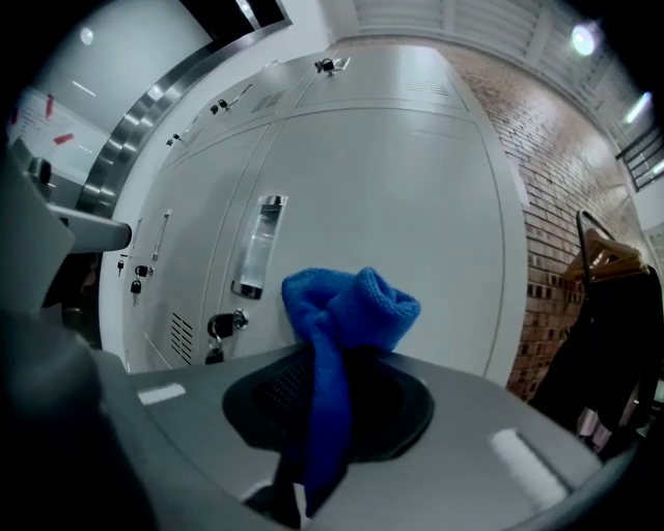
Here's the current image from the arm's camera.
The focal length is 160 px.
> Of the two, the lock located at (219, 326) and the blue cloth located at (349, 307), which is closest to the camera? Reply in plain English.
Should be the blue cloth.
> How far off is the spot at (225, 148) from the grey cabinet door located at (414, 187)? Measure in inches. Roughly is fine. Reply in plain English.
Approximately 12 inches.
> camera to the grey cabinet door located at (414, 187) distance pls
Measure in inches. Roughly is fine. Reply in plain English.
Somewhere near 5 inches.
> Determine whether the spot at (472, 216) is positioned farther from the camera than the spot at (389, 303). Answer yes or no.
Yes
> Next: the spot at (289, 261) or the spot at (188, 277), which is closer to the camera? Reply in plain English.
Going with the spot at (289, 261).
